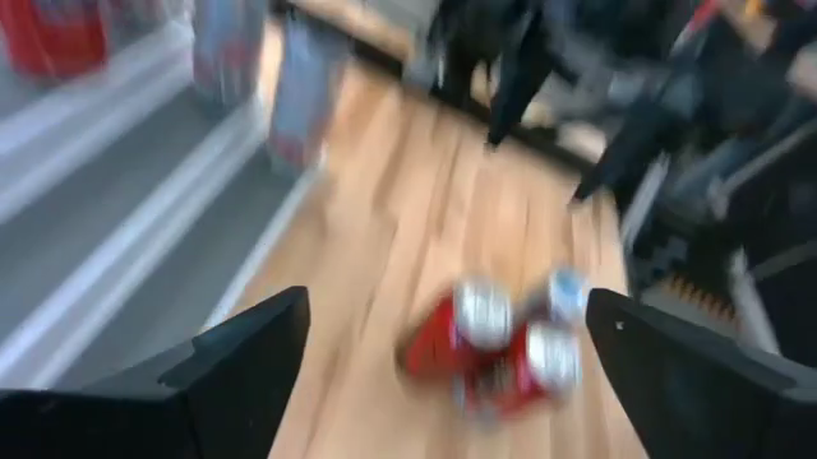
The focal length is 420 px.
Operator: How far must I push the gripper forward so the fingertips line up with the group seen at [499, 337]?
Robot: 176 millimetres.
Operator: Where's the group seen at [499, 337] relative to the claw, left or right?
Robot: Right.
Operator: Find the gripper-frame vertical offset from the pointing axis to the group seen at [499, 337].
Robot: 129 millimetres down.
